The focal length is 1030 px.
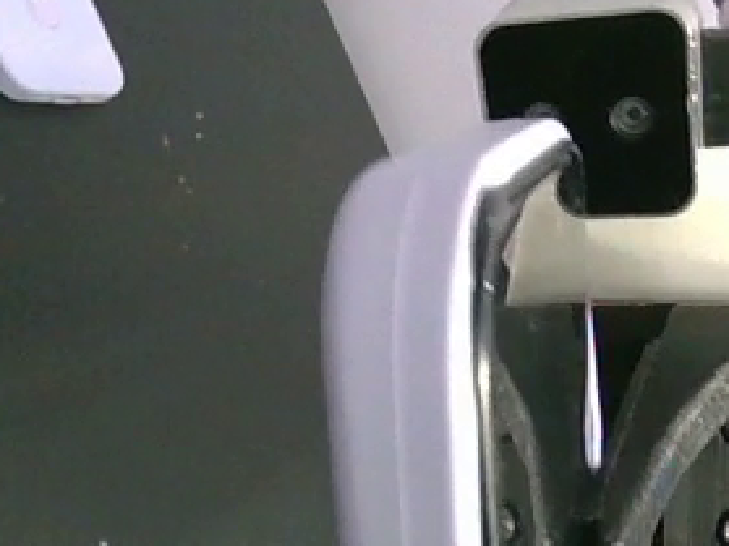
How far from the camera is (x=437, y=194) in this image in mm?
86

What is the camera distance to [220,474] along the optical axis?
463 millimetres

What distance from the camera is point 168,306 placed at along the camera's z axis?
1.574 feet

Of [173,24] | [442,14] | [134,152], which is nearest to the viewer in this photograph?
[134,152]

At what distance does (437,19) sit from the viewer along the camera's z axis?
0.79 meters

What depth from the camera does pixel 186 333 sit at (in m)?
0.48

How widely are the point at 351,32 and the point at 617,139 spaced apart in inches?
25.01

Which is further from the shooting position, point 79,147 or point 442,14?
point 442,14

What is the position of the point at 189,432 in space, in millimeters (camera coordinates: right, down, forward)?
(-77, 71, 458)

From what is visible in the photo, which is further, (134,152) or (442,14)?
(442,14)

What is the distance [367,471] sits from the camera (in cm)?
8.1

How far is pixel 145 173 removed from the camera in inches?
19.85

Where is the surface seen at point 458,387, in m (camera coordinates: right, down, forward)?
(0.007, 0.009, 0.080)

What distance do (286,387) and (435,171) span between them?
45.2cm

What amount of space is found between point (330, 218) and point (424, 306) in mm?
560

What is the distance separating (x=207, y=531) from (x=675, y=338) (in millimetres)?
304

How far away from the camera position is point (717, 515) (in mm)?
184

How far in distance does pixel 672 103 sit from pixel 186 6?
44.0 cm

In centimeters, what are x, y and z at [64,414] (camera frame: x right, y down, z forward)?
(-11.5, 5.5, 40.2)

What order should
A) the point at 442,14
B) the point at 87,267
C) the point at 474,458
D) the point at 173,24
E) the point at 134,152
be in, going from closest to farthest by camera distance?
the point at 474,458, the point at 87,267, the point at 134,152, the point at 173,24, the point at 442,14

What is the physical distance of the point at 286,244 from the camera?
1.928 feet

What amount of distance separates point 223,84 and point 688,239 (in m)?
0.42
